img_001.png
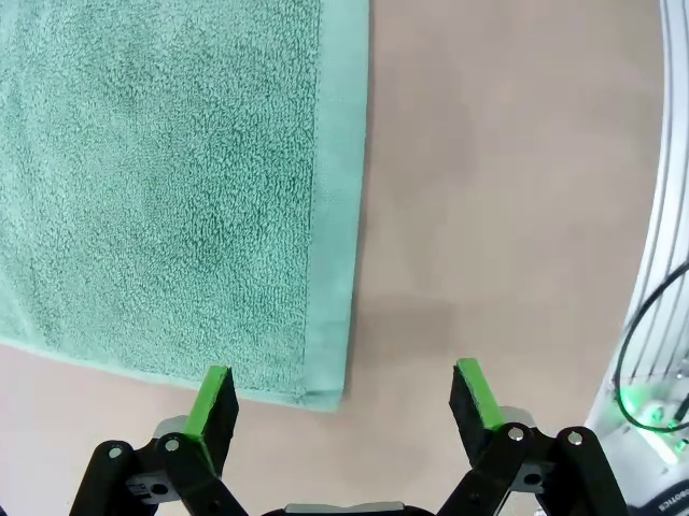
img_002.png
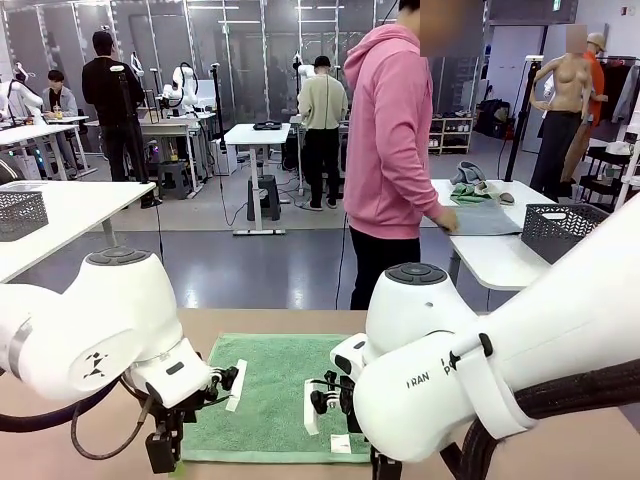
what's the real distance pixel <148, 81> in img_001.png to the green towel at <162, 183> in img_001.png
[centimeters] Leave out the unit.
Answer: 4.5
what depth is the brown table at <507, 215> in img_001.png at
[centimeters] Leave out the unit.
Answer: 15.1
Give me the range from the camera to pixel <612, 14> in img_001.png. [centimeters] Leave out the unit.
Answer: 11.7
